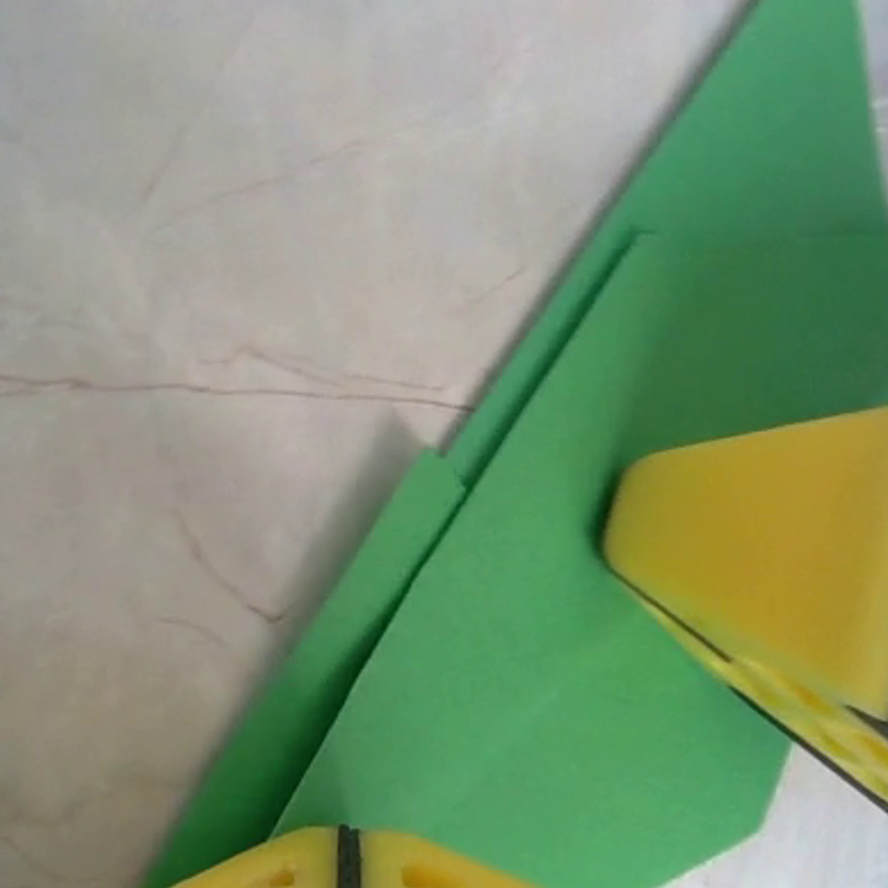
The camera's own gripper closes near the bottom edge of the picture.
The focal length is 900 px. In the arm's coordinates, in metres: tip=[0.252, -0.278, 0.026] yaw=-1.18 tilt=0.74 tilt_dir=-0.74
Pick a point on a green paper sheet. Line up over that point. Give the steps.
Green paper sheet: at (526, 724)
Going straight down, the gripper lands at: (304, 853)
Error right in the picture: about 0.034 m
Error up in the picture: about 0.007 m
Picture right, in the arm's axes = (cos(yaw), sin(yaw)) = (cos(-1.18), sin(-1.18)) = (0.381, -0.925)
Picture up, in the arm's axes = (-sin(yaw), cos(yaw)) = (0.925, 0.381)
Move = error right * picture right + error up * picture up = 0.034 * (0.381, -0.925) + 0.007 * (0.925, 0.381) = (0.019, -0.029) m
New position = tip + move = (0.252, -0.278) + (0.019, -0.029) = (0.271, -0.307) m
Distance to move = sqrt(0.019^2 + (-0.029)^2) = 0.035 m
Lined up before the move (within 0.02 m)? 0.035 >= 0.02, so no
